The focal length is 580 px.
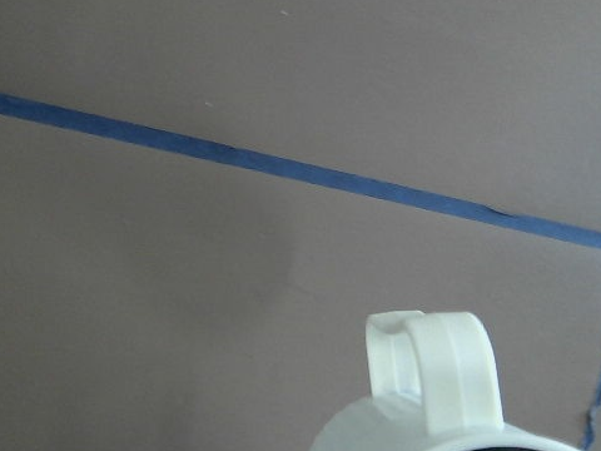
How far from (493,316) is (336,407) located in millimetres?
109

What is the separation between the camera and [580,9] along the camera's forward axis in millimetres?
349

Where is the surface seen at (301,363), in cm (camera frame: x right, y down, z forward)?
(0.0, 7.7, 32.1)

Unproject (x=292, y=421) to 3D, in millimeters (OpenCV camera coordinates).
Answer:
(-5, 110, 322)

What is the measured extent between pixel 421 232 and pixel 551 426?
6.00 inches

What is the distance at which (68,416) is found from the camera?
29.2cm

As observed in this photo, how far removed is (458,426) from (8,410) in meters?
0.237

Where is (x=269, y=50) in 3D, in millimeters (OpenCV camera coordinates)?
(-16, -90, 307)

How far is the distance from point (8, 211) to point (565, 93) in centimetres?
31.3

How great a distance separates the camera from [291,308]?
318mm

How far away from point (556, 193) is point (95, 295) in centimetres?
26.9

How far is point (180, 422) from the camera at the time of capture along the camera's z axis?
30.7cm

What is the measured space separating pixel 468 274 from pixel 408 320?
0.189m

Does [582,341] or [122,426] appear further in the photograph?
[582,341]

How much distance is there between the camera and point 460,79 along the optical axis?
334 millimetres

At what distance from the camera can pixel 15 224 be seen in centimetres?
28.1

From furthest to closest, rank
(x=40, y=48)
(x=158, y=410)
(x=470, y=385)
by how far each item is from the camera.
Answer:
(x=158, y=410)
(x=40, y=48)
(x=470, y=385)

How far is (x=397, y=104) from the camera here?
1.069 feet

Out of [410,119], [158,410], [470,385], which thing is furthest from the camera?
[410,119]

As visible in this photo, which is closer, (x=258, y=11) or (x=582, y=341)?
(x=258, y=11)

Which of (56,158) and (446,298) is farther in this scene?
(446,298)

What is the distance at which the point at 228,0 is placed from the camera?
301 mm

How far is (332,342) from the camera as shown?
0.325 meters
